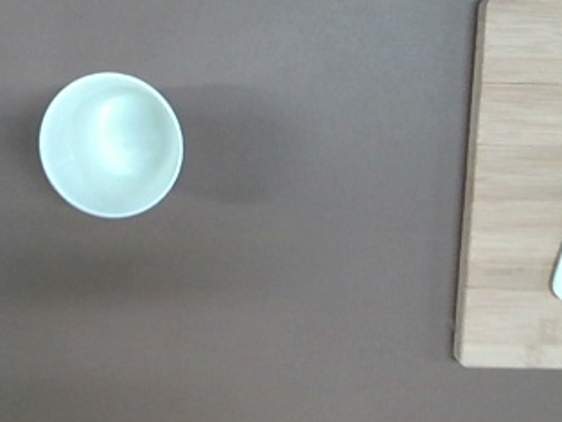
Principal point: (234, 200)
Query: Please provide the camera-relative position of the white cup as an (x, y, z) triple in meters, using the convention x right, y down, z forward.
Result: [-0.075, -0.040, 0.415]
